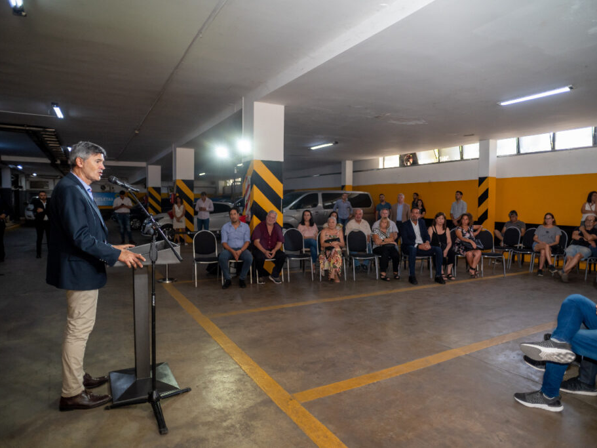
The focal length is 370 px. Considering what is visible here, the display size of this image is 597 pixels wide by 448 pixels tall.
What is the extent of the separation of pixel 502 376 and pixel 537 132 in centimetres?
793

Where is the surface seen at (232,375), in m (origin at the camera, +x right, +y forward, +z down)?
(-0.49, 2.79, 1.14)

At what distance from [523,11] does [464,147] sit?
8.61 metres

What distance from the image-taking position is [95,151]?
2.38 meters

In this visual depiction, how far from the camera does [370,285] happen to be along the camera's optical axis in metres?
5.84

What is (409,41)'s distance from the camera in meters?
3.78

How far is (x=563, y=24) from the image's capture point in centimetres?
338

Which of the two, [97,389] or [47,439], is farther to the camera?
[97,389]

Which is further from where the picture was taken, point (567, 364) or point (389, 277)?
point (389, 277)

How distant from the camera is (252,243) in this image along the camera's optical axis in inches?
238

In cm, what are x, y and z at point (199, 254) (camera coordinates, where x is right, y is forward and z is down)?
(-162, 607, 49)

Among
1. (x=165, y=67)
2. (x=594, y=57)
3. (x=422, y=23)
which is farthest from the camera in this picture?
(x=165, y=67)

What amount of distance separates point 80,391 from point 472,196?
1076 centimetres

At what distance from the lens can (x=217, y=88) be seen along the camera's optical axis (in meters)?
5.99

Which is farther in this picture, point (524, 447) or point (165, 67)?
point (165, 67)

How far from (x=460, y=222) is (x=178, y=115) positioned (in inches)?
244

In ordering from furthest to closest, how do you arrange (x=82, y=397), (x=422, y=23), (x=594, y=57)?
(x=594, y=57)
(x=422, y=23)
(x=82, y=397)

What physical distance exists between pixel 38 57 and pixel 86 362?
4.01 metres

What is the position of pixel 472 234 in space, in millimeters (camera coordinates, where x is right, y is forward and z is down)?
(3251, 6786, 195)

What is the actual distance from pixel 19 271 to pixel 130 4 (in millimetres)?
5476

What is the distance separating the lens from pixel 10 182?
753 inches

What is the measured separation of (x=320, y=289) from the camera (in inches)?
218

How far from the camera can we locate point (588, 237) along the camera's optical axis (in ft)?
21.3
